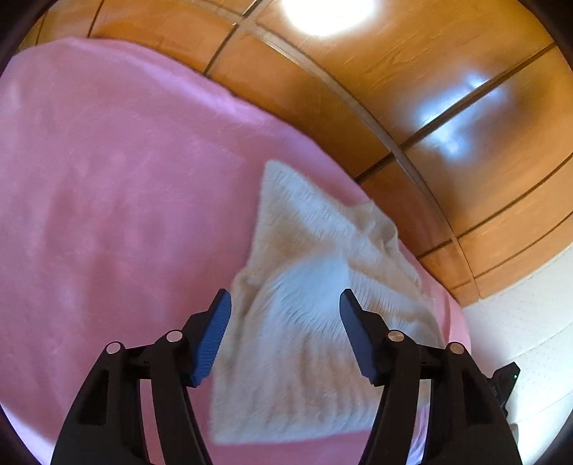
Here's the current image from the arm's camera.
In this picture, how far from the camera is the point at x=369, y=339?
0.078 metres or so.
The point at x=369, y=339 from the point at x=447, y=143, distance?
Roughly 0.463 metres in a straight line.
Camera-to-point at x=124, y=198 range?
It's roughly 0.142 metres from the lens.
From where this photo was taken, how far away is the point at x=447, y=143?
I'd estimate 0.341 metres.
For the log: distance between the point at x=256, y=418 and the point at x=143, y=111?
About 0.320 metres.
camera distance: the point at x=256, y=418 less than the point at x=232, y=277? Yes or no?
yes
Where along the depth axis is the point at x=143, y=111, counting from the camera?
Roughly 0.181 metres from the viewpoint.
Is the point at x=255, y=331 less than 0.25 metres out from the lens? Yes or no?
yes
